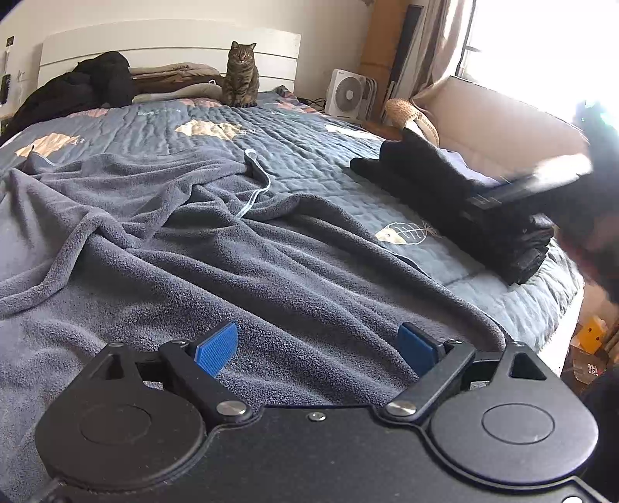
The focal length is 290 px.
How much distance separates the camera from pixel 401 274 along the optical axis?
12.31 inches

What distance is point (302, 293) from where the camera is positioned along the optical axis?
0.241 m

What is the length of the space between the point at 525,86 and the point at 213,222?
1.784m

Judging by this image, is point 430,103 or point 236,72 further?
point 430,103

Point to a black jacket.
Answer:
[77,89]

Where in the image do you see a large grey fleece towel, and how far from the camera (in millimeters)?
(201, 248), 266 millimeters

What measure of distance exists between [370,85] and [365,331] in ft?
6.458

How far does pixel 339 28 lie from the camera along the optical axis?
5.275 feet

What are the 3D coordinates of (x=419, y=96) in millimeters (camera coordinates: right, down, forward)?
(604, -941, 1458)

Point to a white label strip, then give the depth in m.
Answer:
(257, 194), 0.392 m

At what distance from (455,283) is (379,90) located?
186.1 centimetres

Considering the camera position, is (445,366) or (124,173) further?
(124,173)

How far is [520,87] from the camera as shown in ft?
3.725

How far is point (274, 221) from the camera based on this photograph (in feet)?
1.241

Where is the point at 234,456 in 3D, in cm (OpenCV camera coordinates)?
(-1.5, 3.7, 4.2)

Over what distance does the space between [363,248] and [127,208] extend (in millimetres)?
301

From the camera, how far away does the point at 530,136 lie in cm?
108.9

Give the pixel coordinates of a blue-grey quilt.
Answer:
(310,128)

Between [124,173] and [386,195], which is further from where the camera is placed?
[386,195]

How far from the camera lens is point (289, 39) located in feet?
4.958

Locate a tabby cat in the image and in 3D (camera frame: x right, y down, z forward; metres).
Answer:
(241, 76), at (-0.344, -0.811, 1.095)

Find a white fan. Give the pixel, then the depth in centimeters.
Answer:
(346, 95), 170.4 centimeters

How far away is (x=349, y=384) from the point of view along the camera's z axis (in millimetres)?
188
